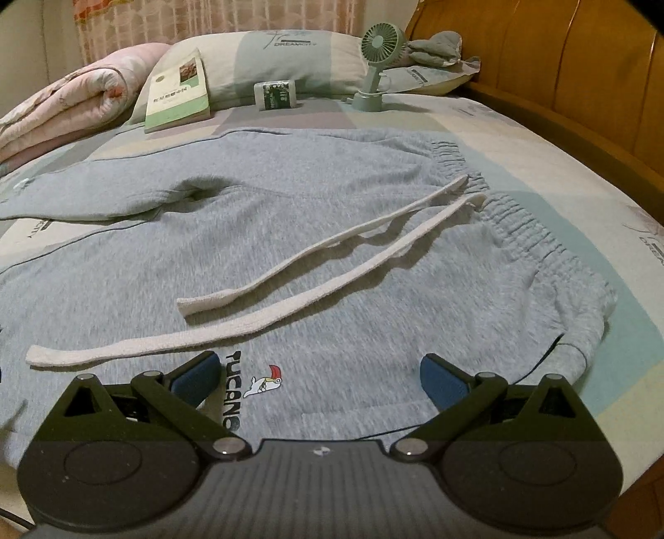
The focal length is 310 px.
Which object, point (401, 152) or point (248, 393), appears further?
point (401, 152)

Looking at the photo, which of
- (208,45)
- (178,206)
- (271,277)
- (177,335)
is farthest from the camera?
(208,45)

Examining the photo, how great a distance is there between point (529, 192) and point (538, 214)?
0.054m

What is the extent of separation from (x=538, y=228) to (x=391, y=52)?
1.607 feet

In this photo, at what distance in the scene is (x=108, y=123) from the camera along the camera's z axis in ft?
2.380

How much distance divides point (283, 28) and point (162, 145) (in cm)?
206.0

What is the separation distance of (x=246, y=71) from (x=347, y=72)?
24.6 centimetres

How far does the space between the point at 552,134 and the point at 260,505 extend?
31.41 inches

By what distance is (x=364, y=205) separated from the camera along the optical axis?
244 mm

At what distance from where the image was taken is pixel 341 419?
0.409ft

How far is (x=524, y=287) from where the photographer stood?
6.68 inches

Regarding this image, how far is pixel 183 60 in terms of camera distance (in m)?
0.596

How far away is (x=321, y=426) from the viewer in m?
0.122

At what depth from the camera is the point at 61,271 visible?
0.205m

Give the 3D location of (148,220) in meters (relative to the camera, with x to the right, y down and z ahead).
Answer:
(-0.162, -0.060, 0.249)

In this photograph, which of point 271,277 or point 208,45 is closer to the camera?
point 271,277

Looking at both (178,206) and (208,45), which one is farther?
(208,45)

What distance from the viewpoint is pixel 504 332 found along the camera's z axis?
151 mm

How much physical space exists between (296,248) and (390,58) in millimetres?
515

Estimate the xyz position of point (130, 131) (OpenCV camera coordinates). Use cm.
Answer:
(-49.9, -39.9, 61.2)

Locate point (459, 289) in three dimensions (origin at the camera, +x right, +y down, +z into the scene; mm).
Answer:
(83, 2, 177)

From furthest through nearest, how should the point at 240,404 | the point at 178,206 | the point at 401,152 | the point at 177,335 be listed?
1. the point at 401,152
2. the point at 178,206
3. the point at 177,335
4. the point at 240,404

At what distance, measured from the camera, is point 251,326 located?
161 mm
